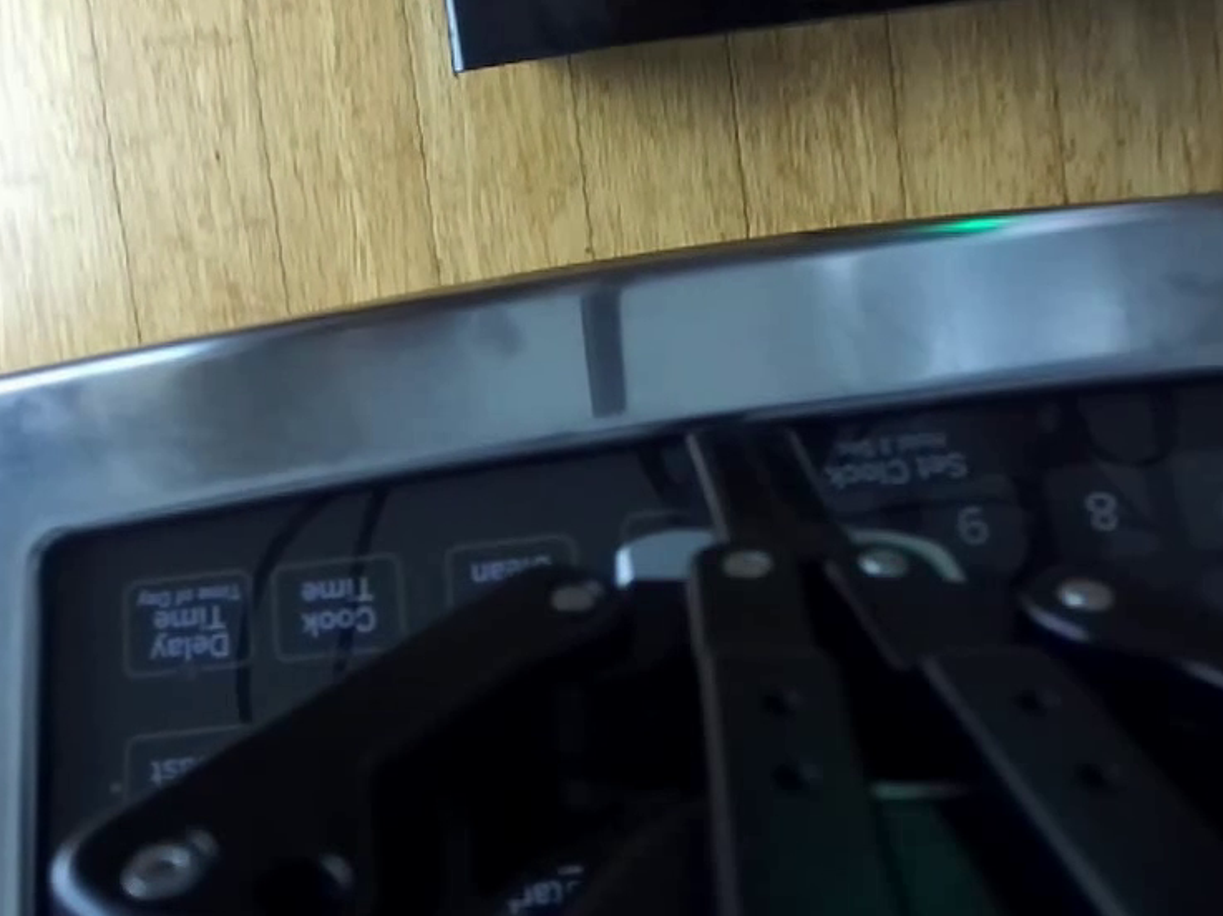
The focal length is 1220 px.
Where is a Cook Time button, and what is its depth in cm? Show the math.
Position in the image: (339, 596)
Edge pixels: (276, 615), (401, 599)
Apparent size = √((401 − 276)² + (615 − 599)²) = 126 px
Actual size ≈ 1.9 cm
Distance = focal length × actual size / apparent size = 1220 × 1.9 / 126 = 18.4 cm
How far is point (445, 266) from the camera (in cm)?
107.7
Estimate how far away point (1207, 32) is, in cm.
104.3
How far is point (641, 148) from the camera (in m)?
1.062
